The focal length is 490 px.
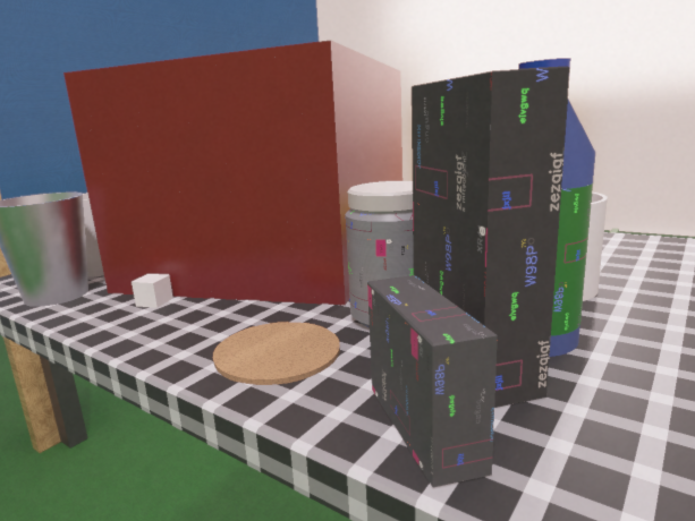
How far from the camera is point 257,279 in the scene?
0.459 meters

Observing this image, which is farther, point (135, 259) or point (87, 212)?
point (87, 212)

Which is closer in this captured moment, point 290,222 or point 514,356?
point 514,356

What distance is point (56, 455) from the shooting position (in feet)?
5.646

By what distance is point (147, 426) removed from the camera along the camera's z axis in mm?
1878

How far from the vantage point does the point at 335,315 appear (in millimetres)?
423

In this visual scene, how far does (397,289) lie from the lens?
0.883 feet

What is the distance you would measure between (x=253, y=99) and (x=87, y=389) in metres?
2.196

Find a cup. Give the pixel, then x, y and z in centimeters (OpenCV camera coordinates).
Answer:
(43, 245), at (-29.3, -1.5, 45.8)

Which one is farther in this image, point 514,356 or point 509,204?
point 514,356

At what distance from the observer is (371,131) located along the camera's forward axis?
53.9 centimetres

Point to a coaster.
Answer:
(276, 353)

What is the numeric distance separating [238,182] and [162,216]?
9.0 cm

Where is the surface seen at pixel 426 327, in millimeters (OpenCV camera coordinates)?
(35, 30, 220)

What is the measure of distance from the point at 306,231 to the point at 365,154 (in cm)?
12.8

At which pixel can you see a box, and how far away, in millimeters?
(493, 208), 249 millimeters

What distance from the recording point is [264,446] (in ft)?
0.884

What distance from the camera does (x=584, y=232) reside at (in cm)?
32.4

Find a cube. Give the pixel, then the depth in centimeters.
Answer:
(152, 290), 45.5 centimeters

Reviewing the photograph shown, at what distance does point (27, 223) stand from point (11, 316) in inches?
3.63

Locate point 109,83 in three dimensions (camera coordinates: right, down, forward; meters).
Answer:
(-0.217, -0.162, 0.438)
